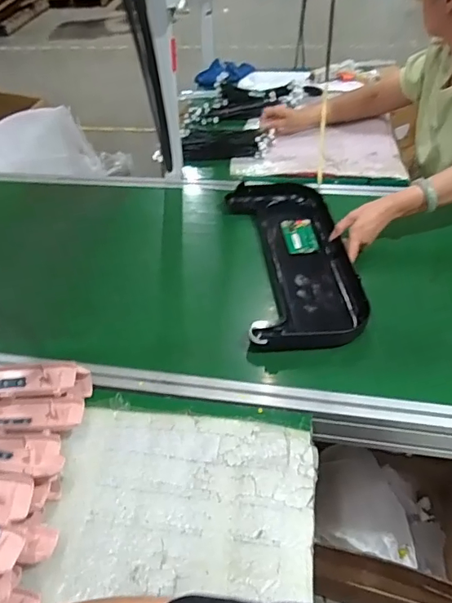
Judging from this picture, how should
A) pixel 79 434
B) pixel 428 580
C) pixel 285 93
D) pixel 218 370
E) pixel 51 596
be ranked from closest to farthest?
pixel 51 596
pixel 79 434
pixel 218 370
pixel 428 580
pixel 285 93

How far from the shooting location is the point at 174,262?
1047 mm

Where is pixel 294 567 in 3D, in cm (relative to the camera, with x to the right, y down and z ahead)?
(8.1, 31.6, 54.4)

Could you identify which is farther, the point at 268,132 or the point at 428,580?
the point at 268,132

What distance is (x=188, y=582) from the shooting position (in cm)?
52.9

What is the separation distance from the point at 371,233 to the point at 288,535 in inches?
23.93

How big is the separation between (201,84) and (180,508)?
1.485 m

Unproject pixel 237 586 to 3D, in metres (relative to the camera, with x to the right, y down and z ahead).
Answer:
(0.014, 0.333, 0.527)

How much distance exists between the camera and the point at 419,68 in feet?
4.439

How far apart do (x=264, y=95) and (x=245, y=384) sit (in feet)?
3.547

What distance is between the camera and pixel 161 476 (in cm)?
63.1

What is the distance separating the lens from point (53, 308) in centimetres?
139.1

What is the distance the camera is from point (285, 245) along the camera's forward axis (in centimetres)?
103.4

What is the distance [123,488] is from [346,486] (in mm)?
716

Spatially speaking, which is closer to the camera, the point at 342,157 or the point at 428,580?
the point at 428,580

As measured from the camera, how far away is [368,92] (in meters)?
1.401

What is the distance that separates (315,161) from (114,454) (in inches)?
35.74

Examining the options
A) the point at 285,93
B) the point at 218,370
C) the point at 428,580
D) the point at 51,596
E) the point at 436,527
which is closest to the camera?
the point at 51,596

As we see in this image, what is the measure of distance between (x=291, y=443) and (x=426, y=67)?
42.95 inches

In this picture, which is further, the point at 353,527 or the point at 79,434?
the point at 353,527

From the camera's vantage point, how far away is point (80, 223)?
4.439 feet

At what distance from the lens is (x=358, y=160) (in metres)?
1.285

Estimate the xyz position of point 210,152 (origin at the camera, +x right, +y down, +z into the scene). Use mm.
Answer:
(-51, -414, 1427)
